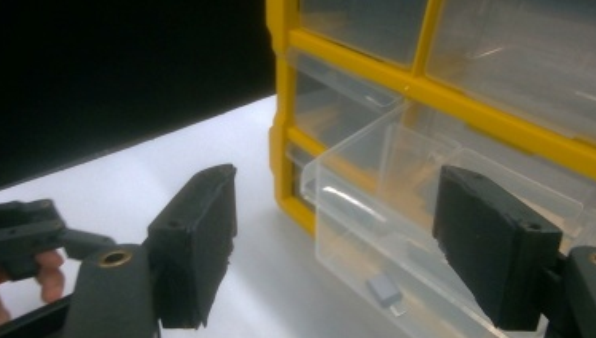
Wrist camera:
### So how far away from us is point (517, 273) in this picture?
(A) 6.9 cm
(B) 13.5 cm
A

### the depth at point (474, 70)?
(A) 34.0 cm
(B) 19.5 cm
B

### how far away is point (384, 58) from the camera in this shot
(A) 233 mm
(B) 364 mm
A

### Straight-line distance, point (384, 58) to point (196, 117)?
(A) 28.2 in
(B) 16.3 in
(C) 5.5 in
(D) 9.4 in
B

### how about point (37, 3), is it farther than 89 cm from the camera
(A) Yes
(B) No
B

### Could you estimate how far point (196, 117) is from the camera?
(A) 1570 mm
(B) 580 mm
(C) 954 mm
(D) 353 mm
B

